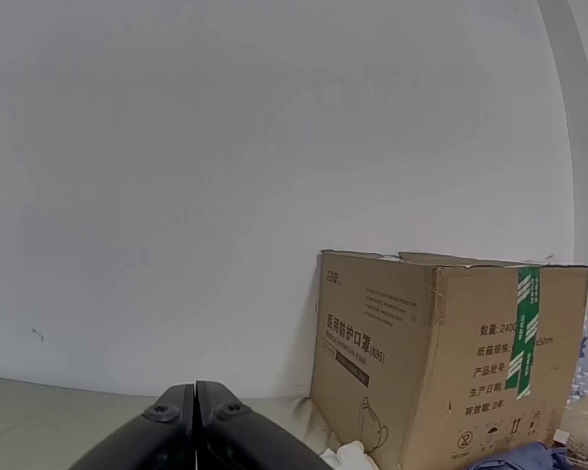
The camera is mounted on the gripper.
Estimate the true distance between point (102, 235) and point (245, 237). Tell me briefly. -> They're about 450 millimetres apart.
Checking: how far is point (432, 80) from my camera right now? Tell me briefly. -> Looks like 1331 millimetres.
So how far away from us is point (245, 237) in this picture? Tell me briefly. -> That's 1142 millimetres.
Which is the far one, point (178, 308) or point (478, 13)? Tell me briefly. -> It's point (478, 13).
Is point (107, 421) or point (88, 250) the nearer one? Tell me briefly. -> That's point (107, 421).
